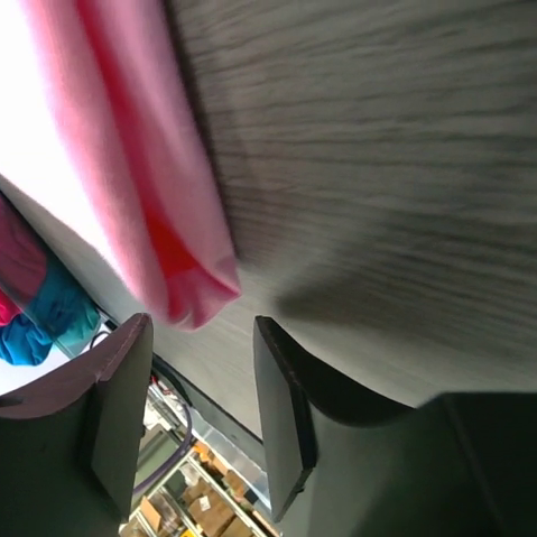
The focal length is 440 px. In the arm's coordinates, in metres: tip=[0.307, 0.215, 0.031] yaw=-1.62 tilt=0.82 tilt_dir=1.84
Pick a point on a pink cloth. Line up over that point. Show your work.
Pink cloth: pixel (64, 92)
Going straight down, the gripper lands at: (242, 284)
Offset right in the image ≈ -0.036 m
Offset up in the image ≈ 0.076 m
Image right, in the arm's axes = (cos(yaw), sin(yaw)) = (cos(-1.62), sin(-1.62)) = (-0.049, -0.999)
Image up, in the arm's axes = (-sin(yaw), cos(yaw)) = (0.999, -0.049)
Move = offset right × image right + offset up × image up = -0.036 × (-0.049, -0.999) + 0.076 × (0.999, -0.049) = (0.078, 0.032) m
Target = tip + move = (0.307, 0.215) + (0.078, 0.032) = (0.385, 0.247) m
Length of the move = √(0.078² + 0.032²) = 0.084 m
Lined up before the move (within 0.02 m)? 0.084 ≥ 0.02, so no
